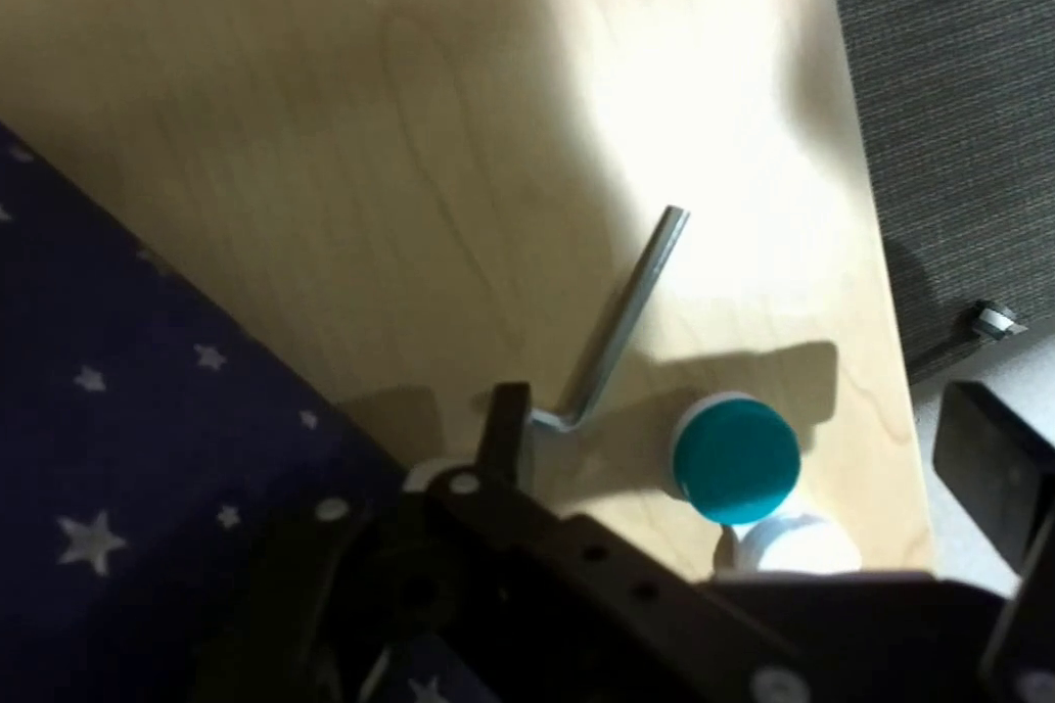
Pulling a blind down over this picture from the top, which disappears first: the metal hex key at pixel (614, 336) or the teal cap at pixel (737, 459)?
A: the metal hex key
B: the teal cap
A
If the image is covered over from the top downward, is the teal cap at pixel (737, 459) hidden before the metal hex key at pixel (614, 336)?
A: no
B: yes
A
